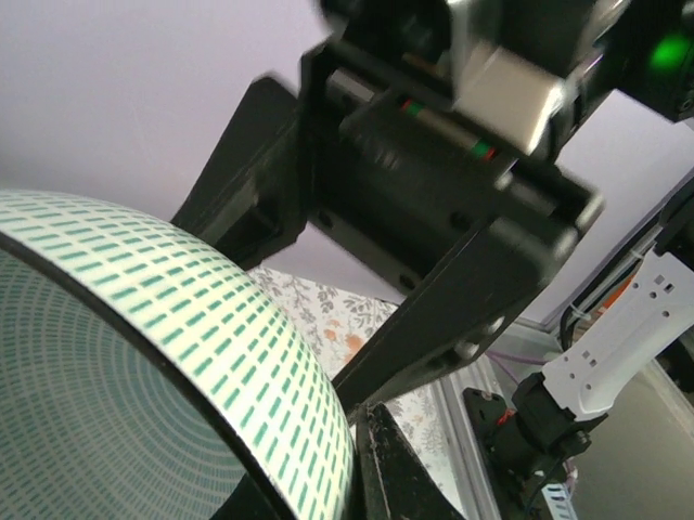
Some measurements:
the point at x=622, y=356 range from camera	45.8 centimeters.
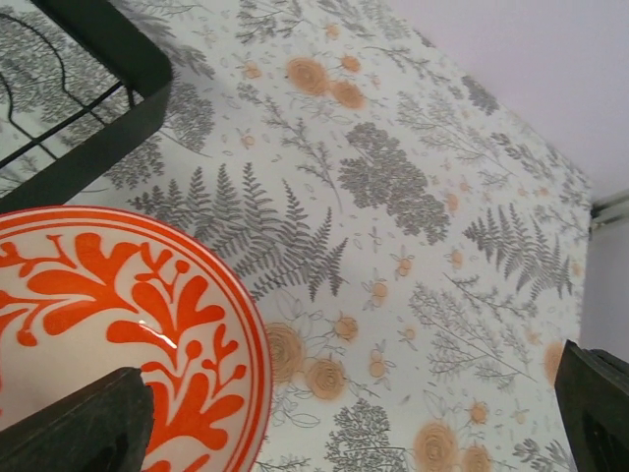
the point at x=101, y=74 range from camera	29.9 centimeters.
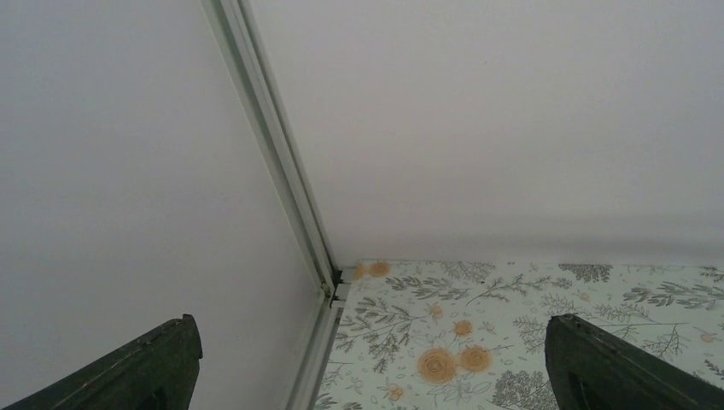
the point at x=434, y=78 range from camera	35.1 centimeters.
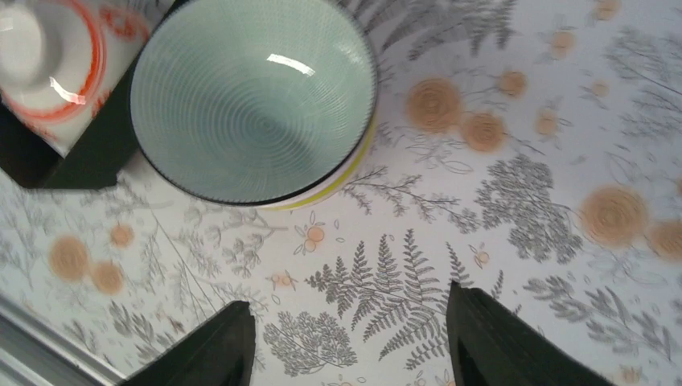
the point at x=447, y=231 range from camera	25.4 centimeters.
